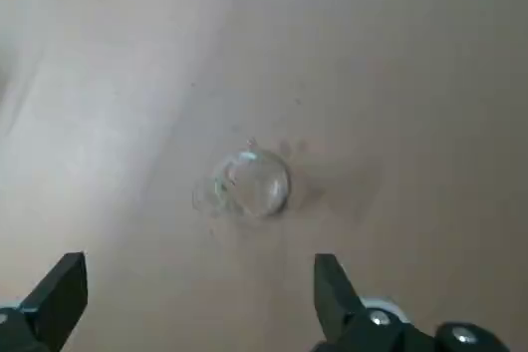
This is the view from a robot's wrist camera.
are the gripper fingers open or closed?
The fingers are open, with a wide gap between them.
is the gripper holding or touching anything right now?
No, the gripper isn't holding or touching anything.
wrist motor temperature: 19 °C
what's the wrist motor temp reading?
The wrist motor temperature reads 19 °C.
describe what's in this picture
A small clear, rounded glass-like object sits on a plain pale beige surface, with two black gripper fingers at the bottom edge of the view.
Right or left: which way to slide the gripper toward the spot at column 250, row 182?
Right
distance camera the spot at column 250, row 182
19.3 inches
